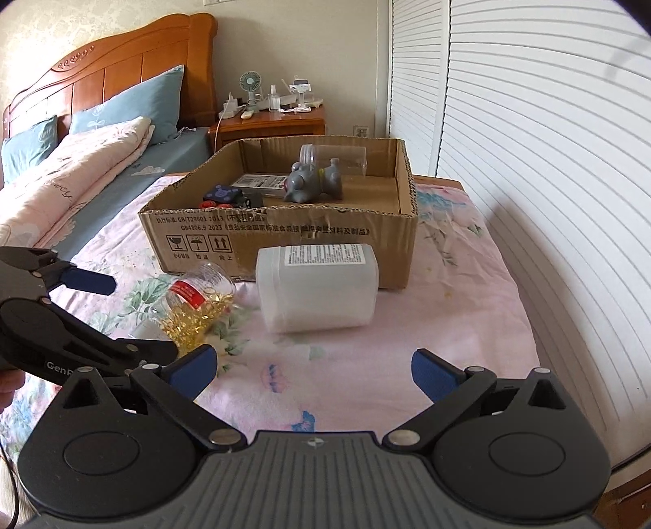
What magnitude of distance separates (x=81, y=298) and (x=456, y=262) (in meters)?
0.423

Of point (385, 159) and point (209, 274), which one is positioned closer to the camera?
point (209, 274)

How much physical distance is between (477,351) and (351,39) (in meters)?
1.524

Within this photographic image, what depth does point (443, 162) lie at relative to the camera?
2.326 ft

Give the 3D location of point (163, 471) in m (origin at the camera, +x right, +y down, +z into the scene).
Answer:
(-0.028, 0.035, 0.043)

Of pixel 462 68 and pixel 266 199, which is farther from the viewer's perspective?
pixel 462 68

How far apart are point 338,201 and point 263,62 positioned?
1299 millimetres

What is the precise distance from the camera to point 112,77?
1.022 meters

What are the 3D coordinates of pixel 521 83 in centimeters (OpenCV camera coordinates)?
(33.0, -31.6, 32.4)

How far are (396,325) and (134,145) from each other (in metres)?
1.144

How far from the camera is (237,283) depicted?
0.933ft

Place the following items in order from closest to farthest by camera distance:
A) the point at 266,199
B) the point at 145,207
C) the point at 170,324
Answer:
the point at 170,324
the point at 145,207
the point at 266,199

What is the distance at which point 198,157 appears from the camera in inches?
41.34

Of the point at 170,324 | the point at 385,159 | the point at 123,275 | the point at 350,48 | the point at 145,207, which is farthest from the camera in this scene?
the point at 350,48

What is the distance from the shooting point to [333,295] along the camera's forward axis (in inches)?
8.17

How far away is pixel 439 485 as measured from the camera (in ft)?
0.139

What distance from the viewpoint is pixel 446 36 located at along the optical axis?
1.684ft

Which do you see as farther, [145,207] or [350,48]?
[350,48]

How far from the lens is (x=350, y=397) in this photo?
0.193 meters

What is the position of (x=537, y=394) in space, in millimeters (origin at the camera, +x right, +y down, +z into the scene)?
(68, 35, 70)

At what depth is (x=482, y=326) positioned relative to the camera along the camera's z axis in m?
0.222

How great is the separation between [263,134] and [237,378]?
1.110 metres

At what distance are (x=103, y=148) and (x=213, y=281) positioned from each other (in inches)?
37.58
